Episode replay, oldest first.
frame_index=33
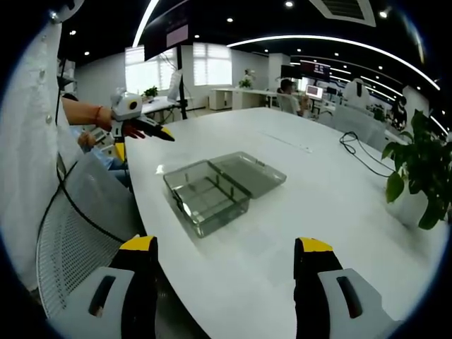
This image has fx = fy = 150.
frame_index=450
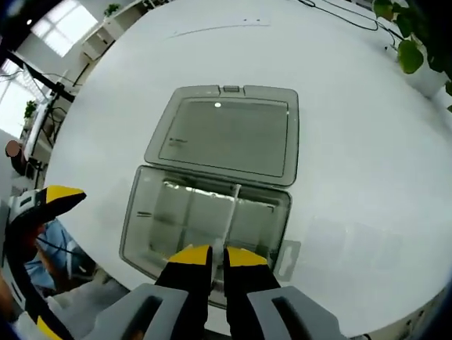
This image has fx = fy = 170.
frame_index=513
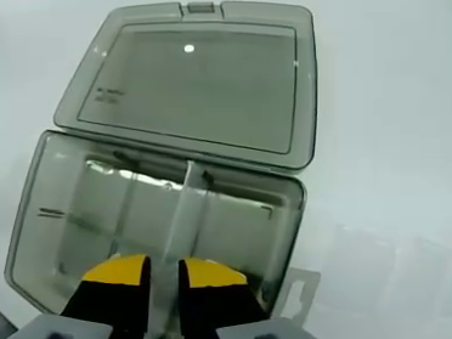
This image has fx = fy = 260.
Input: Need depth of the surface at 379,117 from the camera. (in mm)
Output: 155
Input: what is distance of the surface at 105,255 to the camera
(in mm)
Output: 157
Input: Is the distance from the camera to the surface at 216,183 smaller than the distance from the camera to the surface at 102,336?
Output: Nope
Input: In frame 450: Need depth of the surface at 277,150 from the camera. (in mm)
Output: 157
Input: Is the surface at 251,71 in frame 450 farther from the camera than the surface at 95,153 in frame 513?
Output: Yep
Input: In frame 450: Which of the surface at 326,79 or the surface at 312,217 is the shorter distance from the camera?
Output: surface at 312,217
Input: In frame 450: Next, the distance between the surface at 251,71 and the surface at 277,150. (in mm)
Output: 150
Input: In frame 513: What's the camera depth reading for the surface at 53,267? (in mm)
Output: 156
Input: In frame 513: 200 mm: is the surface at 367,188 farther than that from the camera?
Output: Nope
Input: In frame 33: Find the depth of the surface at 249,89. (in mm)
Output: 3995
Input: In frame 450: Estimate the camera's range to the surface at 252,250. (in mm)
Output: 158
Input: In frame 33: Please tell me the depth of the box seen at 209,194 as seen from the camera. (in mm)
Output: 323
